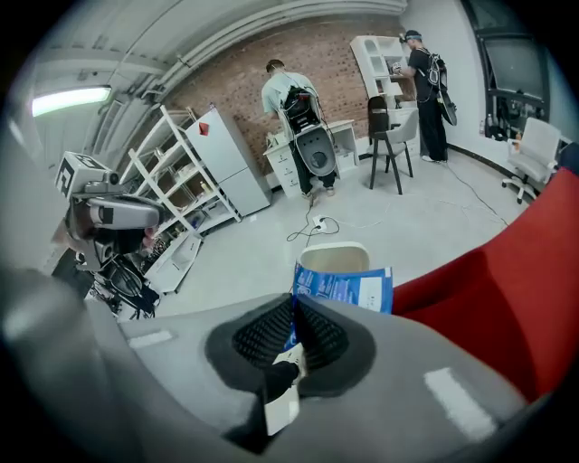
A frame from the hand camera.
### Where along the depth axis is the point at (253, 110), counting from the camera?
approx. 1.57 metres

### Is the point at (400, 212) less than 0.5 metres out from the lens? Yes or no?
no

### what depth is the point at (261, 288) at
approx. 1.13 metres

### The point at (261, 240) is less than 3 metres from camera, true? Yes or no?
yes

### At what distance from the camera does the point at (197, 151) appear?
approx. 1.36 metres

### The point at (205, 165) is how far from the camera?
approx. 1.50 metres

